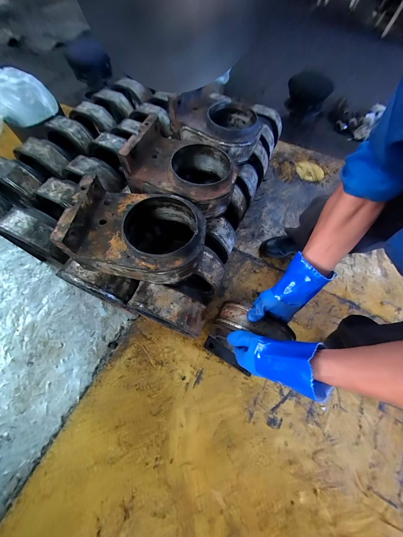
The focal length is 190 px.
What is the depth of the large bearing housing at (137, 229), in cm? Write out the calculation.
Endpoints: (59, 218), (203, 254)
Real span: about 37.0 cm
Span in the image = sqrt((203 - 59)^2 + (254 - 218)^2) = 148 px
Distance from the camera = focal length * real span / span in the image = 190 * 37.0 / 148 = 47.5 cm
